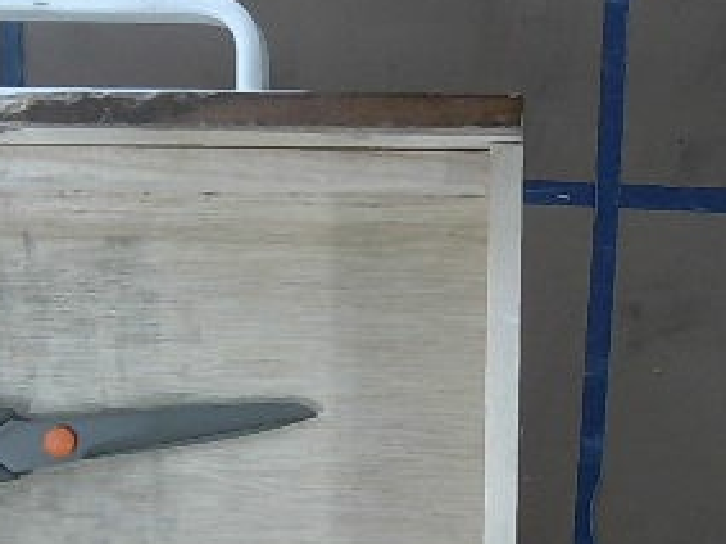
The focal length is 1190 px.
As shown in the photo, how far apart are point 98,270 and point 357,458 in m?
0.102

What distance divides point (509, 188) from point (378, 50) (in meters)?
0.169

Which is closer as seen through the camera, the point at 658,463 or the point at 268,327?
the point at 268,327

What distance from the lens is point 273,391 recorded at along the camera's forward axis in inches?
15.11

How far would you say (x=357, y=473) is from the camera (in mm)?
380

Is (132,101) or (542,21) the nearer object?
(132,101)

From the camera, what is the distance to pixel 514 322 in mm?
336

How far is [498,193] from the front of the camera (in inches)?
13.07

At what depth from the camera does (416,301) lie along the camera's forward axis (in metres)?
0.378

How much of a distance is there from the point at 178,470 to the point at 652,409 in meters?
0.200

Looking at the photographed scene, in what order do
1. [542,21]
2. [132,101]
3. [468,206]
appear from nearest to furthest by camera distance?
[132,101] → [468,206] → [542,21]

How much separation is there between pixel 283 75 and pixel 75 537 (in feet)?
0.656

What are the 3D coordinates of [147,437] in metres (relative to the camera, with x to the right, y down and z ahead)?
(-0.067, 0.052, 0.385)

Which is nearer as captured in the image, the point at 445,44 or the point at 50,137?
the point at 50,137

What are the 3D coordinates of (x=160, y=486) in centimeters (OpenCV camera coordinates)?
(-6.4, 6.9, 38.8)

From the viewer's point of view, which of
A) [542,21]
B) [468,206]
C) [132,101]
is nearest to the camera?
[132,101]

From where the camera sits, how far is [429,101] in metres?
0.314

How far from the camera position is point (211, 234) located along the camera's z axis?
1.273ft

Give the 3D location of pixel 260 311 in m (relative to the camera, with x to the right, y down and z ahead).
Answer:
(-0.032, 0.013, 0.385)

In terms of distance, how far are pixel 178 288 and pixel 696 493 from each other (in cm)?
23.3

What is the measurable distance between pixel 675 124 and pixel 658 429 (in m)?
0.125

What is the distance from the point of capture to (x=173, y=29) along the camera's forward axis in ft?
1.619

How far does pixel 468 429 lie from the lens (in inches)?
14.74
